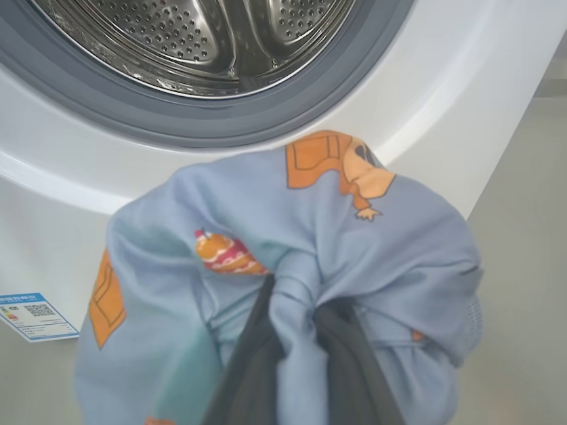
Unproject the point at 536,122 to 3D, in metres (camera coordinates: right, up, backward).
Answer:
(0.728, 0.261, -0.895)

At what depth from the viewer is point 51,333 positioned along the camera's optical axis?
0.424 m

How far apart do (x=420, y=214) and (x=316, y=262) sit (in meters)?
0.033

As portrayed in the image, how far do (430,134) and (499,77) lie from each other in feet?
0.223

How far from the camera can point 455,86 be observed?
0.853 feet

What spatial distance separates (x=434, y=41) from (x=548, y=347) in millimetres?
456

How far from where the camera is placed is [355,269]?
0.081 metres

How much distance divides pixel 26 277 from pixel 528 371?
1.983 ft

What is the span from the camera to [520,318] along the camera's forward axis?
0.467 meters

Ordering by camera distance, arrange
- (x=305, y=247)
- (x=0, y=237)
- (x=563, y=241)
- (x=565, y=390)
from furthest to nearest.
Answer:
(x=563, y=241) → (x=565, y=390) → (x=0, y=237) → (x=305, y=247)

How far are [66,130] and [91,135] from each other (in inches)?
0.65

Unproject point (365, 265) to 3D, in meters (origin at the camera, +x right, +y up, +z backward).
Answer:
(0.020, -0.013, -0.081)

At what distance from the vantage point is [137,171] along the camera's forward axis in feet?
0.975

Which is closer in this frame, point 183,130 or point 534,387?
point 183,130

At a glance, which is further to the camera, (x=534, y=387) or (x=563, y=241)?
(x=563, y=241)

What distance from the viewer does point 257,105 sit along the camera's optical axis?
10.98 inches

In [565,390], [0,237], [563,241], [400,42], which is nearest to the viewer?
[400,42]

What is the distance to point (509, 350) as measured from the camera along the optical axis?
1.420 ft

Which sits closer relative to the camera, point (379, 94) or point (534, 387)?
point (379, 94)

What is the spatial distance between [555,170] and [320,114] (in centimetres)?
76.7

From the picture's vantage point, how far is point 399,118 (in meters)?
0.285

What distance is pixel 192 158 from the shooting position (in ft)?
0.977

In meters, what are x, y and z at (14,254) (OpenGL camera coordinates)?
(-0.249, -0.040, -0.323)
